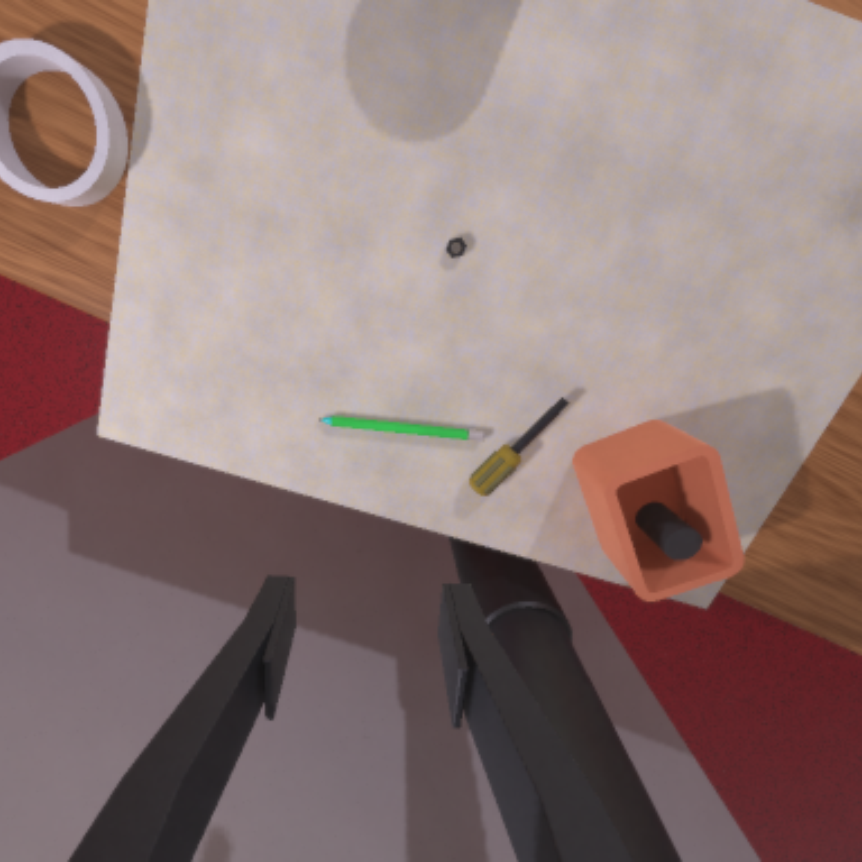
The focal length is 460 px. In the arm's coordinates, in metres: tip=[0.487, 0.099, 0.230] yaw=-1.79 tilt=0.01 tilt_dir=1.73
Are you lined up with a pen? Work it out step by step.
Pen: pixel (405, 427)
Where the gripper would land: (377, 410)
Offset right in the picture: about 0.023 m
Offset up in the picture: about -0.011 m
Picture right, in the arm's axes = (cos(yaw), sin(yaw)) = (cos(-1.79), sin(-1.79)) = (-0.217, -0.976)
Picture up, in the arm's axes = (-sin(yaw), cos(yaw)) = (0.976, -0.217)
Move = offset right * picture right + offset up * picture up = 0.023 * (-0.217, -0.976) + (-0.011) * (0.976, -0.217) = (-0.016, -0.020) m
Goal = tip + move = (0.487, 0.099) + (-0.016, -0.020) = (0.471, 0.079) m
Distance to move = sqrt((-0.016)^2 + (-0.020)^2) = 0.026 m
Lined up (within 0.02 m)? 0.026 >= 0.02, so no
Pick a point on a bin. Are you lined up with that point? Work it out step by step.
Bin: pixel (667, 488)
Where the gripper would land: (377, 410)
Offset right in the picture: about 0.250 m
Offset up in the picture: about -0.056 m
Picture right, in the arm's axes = (cos(yaw), sin(yaw)) = (cos(-1.79), sin(-1.79)) = (-0.217, -0.976)
Picture up, in the arm's axes = (-sin(yaw), cos(yaw)) = (0.976, -0.217)
Move = offset right * picture right + offset up * picture up = 0.250 * (-0.217, -0.976) + (-0.056) * (0.976, -0.217) = (-0.109, -0.232) m
Goal = tip + move = (0.487, 0.099) + (-0.109, -0.232) = (0.378, -0.133) m
Distance to move = sqrt((-0.109)^2 + (-0.232)^2) = 0.256 m
Lined up (within 0.02 m)? 0.256 >= 0.02, so no
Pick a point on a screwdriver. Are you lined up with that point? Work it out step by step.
Screwdriver: pixel (508, 454)
Where the gripper would land: (377, 410)
Offset right in the picture: about 0.106 m
Offset up in the picture: about -0.026 m
Picture right, in the arm's axes = (cos(yaw), sin(yaw)) = (cos(-1.79), sin(-1.79)) = (-0.217, -0.976)
Picture up, in the arm's axes = (-sin(yaw), cos(yaw)) = (0.976, -0.217)
Move = offset right * picture right + offset up * picture up = 0.106 * (-0.217, -0.976) + (-0.026) * (0.976, -0.217) = (-0.048, -0.098) m
Goal = tip + move = (0.487, 0.099) + (-0.048, -0.098) = (0.439, 0.001) m
Distance to move = sqrt((-0.048)^2 + (-0.098)^2) = 0.109 m
Lined up (within 0.02 m)? 0.109 >= 0.02, so no
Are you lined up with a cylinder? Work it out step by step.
Cylinder: pixel (667, 530)
Where the gripper would land: (377, 410)
Offset right in the picture: about 0.232 m
Offset up in the picture: about -0.075 m
Picture right, in the arm's axes = (cos(yaw), sin(yaw)) = (cos(-1.79), sin(-1.79)) = (-0.217, -0.976)
Picture up, in the arm's axes = (-sin(yaw), cos(yaw)) = (0.976, -0.217)
Move = offset right * picture right + offset up * picture up = 0.232 * (-0.217, -0.976) + (-0.075) * (0.976, -0.217) = (-0.124, -0.210) m
Goal = tip + move = (0.487, 0.099) + (-0.124, -0.210) = (0.363, -0.111) m
Distance to move = sqrt((-0.124)^2 + (-0.210)^2) = 0.244 m
Lined up (within 0.02 m)? 0.244 >= 0.02, so no
